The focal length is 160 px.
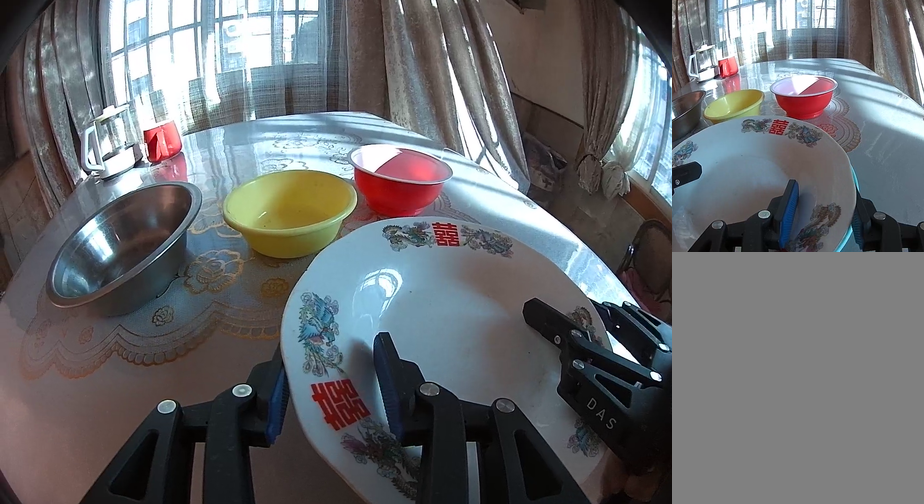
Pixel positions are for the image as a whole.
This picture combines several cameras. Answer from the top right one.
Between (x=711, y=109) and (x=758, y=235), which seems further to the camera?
(x=711, y=109)

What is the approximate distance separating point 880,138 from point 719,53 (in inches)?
48.90

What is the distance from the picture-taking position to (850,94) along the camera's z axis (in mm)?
361

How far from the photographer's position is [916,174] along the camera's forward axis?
14.9cm

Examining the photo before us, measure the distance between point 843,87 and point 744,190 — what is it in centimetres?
35.3

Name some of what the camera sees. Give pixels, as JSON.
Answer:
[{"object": "teal plate", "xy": [855, 181]}]

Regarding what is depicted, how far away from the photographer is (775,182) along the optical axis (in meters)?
0.143

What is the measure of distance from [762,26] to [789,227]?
4.078 feet

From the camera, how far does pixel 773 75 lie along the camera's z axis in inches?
21.67

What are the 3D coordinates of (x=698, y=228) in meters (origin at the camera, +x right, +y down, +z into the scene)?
(-0.100, 0.092, 0.105)

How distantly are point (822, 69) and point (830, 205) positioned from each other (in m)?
0.566

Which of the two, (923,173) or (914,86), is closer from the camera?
(923,173)

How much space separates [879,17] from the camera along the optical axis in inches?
25.72

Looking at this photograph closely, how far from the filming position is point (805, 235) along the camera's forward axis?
0.077 metres

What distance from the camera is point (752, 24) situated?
3.225 ft

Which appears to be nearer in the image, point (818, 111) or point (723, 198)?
point (723, 198)

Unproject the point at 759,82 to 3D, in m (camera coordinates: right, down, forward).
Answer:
(-0.129, -0.141, 0.496)

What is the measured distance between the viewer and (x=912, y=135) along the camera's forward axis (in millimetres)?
213
